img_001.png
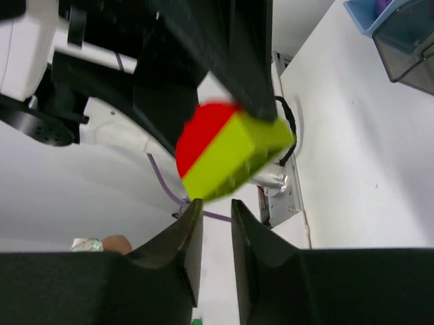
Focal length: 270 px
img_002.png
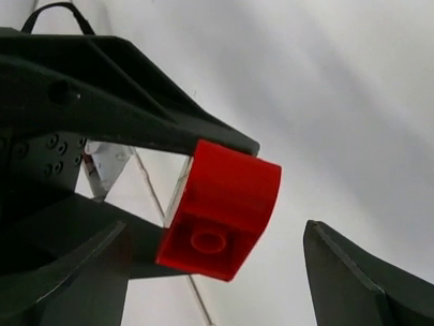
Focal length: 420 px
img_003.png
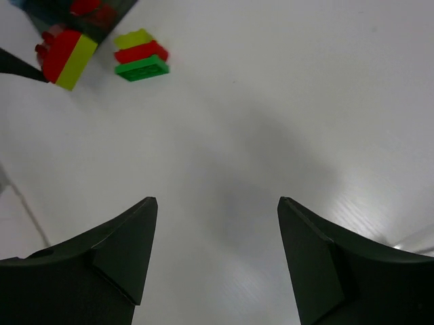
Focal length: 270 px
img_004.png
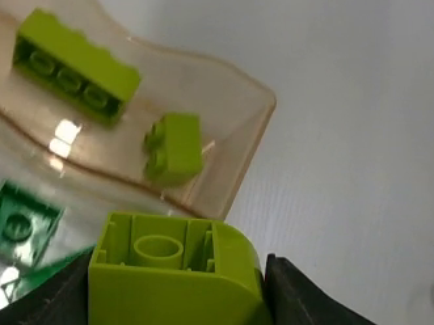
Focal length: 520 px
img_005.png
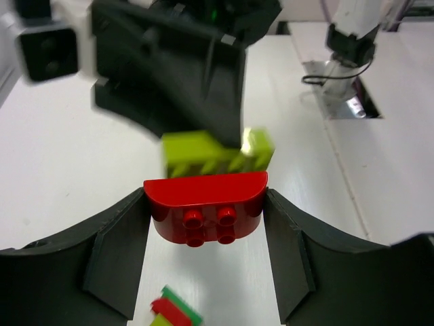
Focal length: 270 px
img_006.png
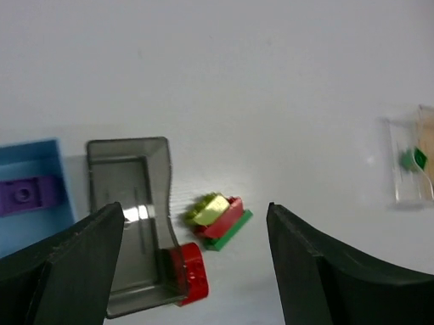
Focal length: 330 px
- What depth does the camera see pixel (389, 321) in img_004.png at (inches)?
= 12.8
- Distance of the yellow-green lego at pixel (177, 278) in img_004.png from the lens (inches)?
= 4.8
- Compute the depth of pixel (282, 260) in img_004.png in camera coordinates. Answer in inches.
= 5.4
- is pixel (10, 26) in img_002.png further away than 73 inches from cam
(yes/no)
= no
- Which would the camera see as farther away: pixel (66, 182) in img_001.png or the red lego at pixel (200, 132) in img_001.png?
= pixel (66, 182) in img_001.png
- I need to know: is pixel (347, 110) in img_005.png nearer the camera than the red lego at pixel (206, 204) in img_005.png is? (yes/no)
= no
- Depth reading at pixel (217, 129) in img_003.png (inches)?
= 12.7
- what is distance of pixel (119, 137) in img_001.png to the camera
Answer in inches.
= 15.8
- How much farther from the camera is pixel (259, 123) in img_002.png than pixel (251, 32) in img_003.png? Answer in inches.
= 2.1
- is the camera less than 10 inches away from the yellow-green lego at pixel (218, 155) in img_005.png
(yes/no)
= yes
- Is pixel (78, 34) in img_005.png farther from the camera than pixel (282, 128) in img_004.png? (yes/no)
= no
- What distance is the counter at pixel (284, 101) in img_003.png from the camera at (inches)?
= 11.7
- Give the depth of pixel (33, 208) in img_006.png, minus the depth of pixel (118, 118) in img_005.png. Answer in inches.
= -9.9
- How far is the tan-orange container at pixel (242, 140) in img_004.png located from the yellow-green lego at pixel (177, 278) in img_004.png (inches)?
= 6.3
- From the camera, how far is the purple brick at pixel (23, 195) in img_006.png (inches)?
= 12.2
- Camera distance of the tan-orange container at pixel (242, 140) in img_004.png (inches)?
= 10.8
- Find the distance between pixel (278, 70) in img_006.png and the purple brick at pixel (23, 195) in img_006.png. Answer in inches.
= 15.2
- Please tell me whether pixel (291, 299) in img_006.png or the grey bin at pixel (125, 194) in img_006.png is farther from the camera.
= grey bin at pixel (125, 194) in img_006.png
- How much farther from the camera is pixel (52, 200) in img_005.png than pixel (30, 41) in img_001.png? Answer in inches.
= 7.3
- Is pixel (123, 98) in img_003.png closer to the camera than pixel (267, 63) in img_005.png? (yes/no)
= yes
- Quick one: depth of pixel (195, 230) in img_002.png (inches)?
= 6.0
